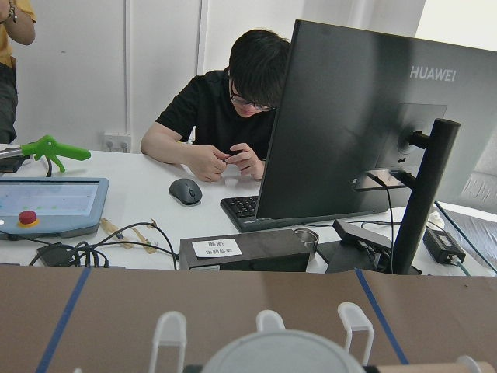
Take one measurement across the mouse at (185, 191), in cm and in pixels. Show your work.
Physical size ≈ 6.8 cm
Edge pixels: (178, 201), (194, 181)
Apparent size = √((194 − 178)² + (201 − 181)²) = 26 px
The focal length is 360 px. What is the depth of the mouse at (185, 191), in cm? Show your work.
Distance from the camera = focal length × physical size / apparent size = 360 × 6.8 / 26 = 94.2 cm
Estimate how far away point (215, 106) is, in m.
1.233
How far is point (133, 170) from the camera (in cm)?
103.2
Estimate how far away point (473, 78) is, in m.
0.633
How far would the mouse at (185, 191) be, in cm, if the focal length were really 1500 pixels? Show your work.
Distance from the camera = focal length × physical size / apparent size = 1500 × 6.8 / 26 = 392.3 cm
